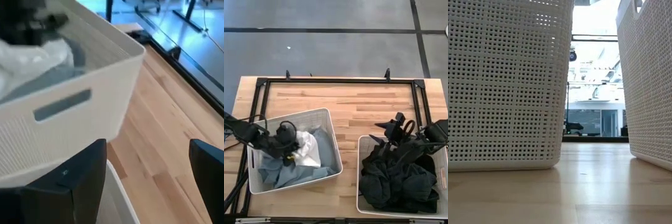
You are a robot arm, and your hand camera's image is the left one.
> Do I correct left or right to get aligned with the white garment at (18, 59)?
left
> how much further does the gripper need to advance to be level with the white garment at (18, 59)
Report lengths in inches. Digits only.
7.5
